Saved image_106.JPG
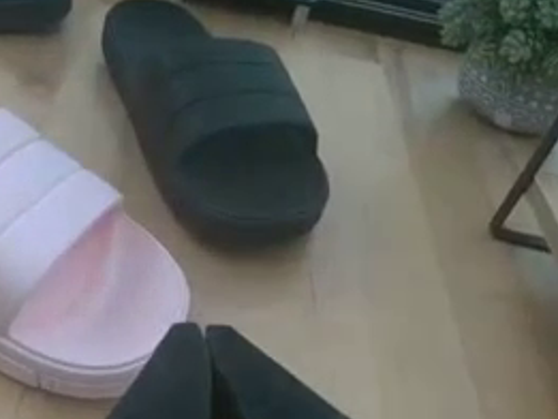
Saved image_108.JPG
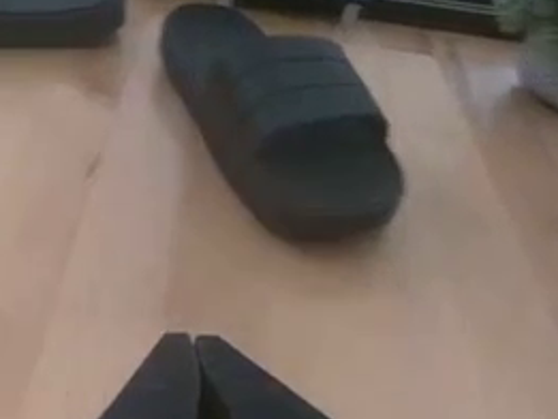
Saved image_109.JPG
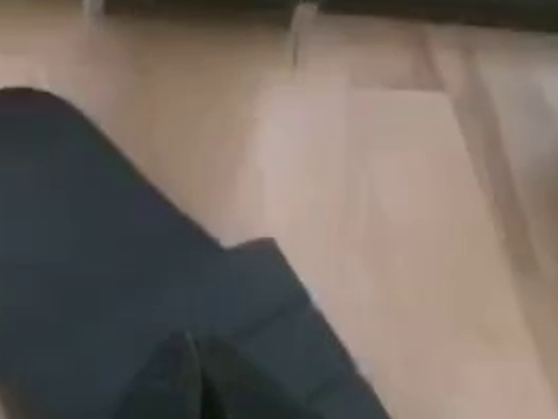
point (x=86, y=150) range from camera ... 23.4 centimeters.
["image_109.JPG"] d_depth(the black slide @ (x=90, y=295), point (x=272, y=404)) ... 11.5 centimeters.
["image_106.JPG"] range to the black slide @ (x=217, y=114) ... 36.4 centimeters.
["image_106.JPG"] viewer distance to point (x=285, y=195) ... 36.9 centimeters.
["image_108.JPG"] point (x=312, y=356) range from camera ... 31.0 centimeters.
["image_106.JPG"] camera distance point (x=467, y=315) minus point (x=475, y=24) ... -13.0 centimeters.
